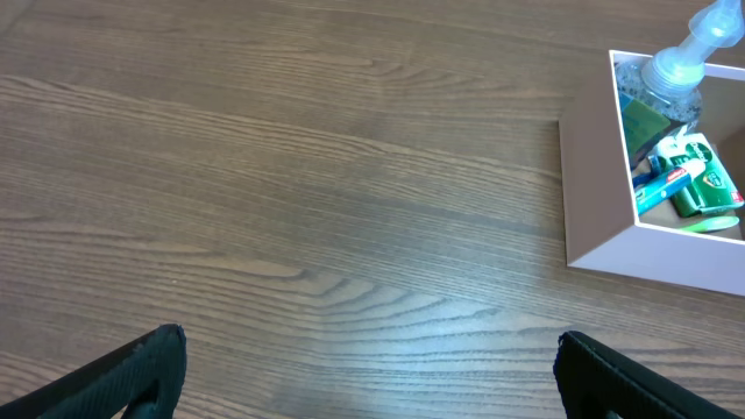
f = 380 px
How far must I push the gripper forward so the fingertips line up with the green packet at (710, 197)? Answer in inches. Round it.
About 11 inches, forward only.
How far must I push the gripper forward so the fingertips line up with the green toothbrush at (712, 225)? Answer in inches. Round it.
About 10 inches, forward only.
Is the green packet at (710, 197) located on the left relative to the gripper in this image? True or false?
False.
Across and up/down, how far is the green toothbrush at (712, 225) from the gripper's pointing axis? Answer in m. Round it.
It's 0.34 meters right and 0.11 meters down.
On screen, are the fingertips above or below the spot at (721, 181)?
The fingertips appear below the spot at (721, 181) in the frame.
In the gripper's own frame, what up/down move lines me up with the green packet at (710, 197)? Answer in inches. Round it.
Move the gripper 3 inches down.
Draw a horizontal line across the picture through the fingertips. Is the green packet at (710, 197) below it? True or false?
False.
